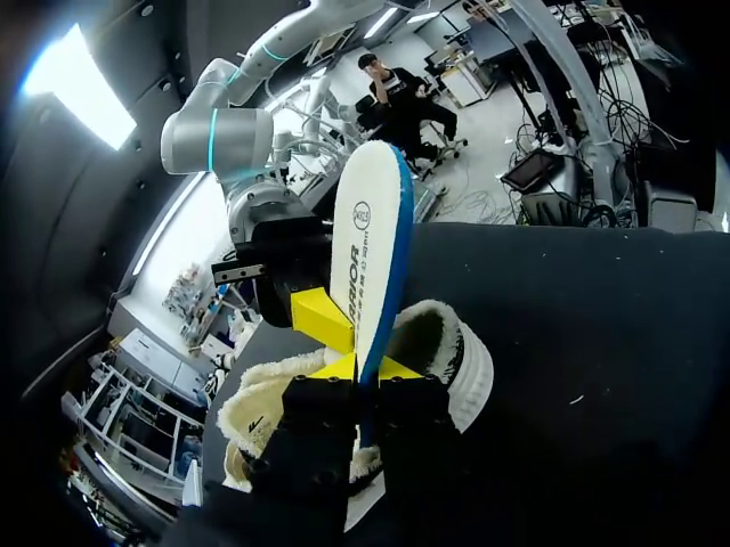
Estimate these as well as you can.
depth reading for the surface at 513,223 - 116.2 cm
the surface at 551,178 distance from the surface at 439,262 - 84.1 cm
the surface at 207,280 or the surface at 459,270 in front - the surface at 459,270
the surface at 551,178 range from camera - 67.2 cm
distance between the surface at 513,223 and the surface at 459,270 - 123.9 cm
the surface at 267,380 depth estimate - 11.8 cm
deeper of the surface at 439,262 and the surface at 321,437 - the surface at 439,262
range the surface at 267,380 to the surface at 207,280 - 486.7 cm
